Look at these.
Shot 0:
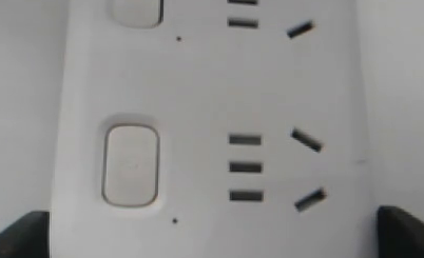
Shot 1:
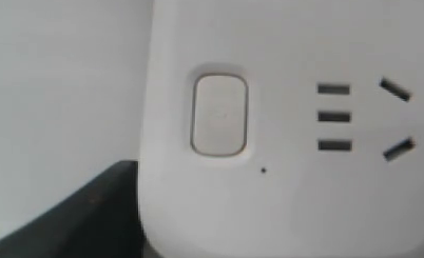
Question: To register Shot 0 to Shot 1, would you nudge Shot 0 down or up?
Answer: up

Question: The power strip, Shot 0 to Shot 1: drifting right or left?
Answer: right

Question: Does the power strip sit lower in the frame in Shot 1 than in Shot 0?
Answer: no

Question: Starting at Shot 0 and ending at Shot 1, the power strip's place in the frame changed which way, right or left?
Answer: right

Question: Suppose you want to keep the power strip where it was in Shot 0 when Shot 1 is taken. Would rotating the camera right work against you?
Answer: no

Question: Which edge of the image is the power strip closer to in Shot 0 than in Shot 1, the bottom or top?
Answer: bottom

